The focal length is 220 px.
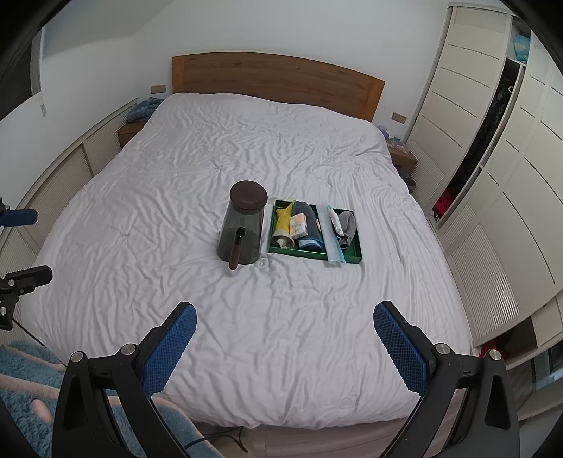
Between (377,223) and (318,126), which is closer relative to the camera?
(377,223)

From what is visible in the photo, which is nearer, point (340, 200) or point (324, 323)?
point (324, 323)

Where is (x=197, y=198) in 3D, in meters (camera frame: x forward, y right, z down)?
(0.738, -0.307, -0.149)

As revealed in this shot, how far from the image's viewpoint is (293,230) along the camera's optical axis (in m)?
0.66

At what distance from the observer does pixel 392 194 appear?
99.0 centimetres

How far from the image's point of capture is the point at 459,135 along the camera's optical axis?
107.0cm

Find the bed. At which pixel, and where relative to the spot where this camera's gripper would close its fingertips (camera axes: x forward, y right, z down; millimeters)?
(282, 158), offset (891, -13, -431)

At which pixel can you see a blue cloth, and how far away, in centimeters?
(310, 242), 65.0 centimeters

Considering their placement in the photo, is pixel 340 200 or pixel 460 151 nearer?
pixel 340 200

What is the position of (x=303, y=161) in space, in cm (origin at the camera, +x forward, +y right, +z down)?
(103.8, 9.2, -38.6)

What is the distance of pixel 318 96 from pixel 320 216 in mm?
1321

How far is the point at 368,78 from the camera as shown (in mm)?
1325

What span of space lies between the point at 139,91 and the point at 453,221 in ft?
9.18

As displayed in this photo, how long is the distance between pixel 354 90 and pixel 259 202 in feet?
5.20

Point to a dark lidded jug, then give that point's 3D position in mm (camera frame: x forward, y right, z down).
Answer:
(243, 228), at (501, -93, -28)

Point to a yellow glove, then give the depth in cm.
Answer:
[282,220], 70.8 cm

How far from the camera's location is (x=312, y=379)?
0.43 metres

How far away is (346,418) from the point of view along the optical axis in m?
0.39

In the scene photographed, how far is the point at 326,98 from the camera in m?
1.51

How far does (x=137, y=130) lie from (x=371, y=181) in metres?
1.78

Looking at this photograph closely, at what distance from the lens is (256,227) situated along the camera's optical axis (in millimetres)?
530

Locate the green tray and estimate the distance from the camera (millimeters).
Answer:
(352, 260), 653 millimeters
